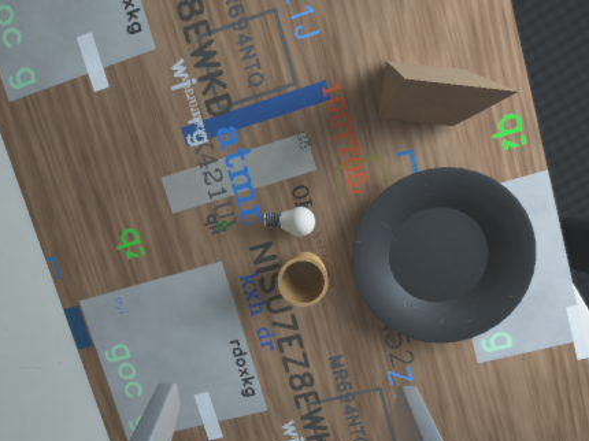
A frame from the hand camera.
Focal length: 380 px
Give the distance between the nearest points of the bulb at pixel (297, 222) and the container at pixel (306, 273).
approximately 1.4 cm
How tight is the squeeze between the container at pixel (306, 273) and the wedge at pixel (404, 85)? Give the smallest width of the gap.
approximately 12.3 cm
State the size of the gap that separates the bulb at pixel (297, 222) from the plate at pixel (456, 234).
approximately 3.4 cm
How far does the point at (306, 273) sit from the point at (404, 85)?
approximately 16.6 cm
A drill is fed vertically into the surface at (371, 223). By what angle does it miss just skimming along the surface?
approximately 75 deg
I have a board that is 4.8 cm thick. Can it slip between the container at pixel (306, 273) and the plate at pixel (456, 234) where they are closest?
no
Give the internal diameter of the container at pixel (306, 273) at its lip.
approximately 3.3 cm
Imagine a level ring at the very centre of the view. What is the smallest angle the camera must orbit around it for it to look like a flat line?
approximately 85 deg
